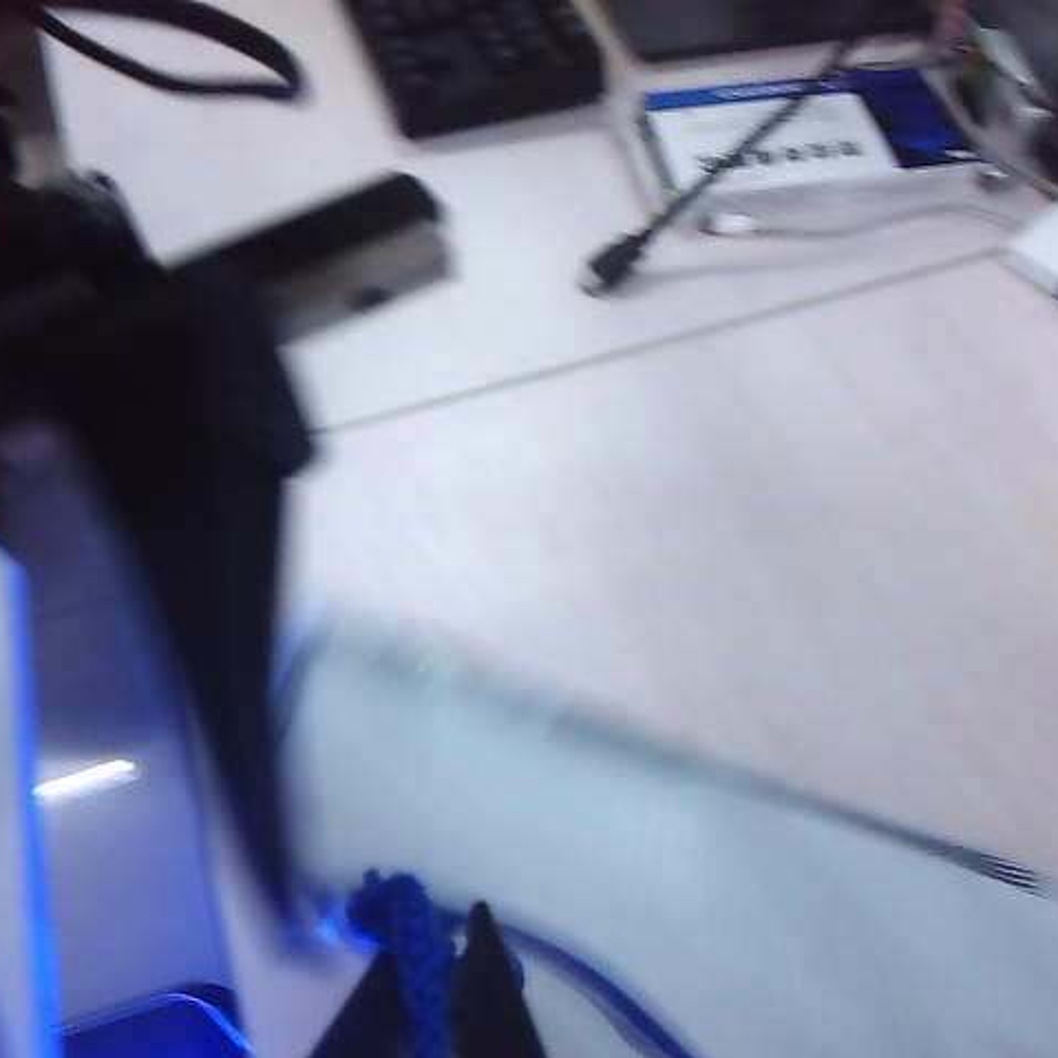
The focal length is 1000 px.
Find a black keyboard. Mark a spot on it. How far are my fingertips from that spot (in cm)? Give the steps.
Where the fingertips would meet: pixel (457, 917), depth ≈ 9.6 cm
Black keyboard: pixel (462, 65), depth ≈ 62.4 cm
Ahead = object depth − fingertip depth = 62.4 − 9.6 = 52.8 cm
Right of the fingertips ≈ -4.6 cm
Down from the fingertips ≈ -32.3 cm
Distance = √(ahead² + right² + down²) = √(52.8² + (-4.6)² + (-32.3)²) = 62.1 cm
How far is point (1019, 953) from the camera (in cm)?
37.6
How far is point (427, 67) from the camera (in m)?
0.62
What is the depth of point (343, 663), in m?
0.43
